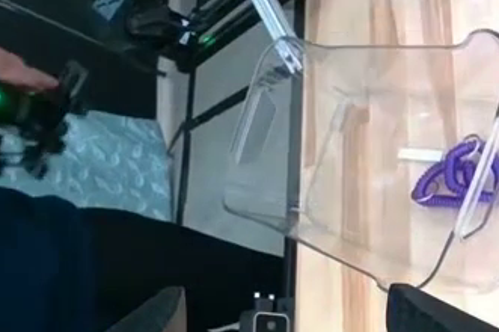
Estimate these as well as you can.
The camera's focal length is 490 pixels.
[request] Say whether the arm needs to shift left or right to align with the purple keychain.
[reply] right
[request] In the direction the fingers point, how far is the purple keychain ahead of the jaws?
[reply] 28.6 cm
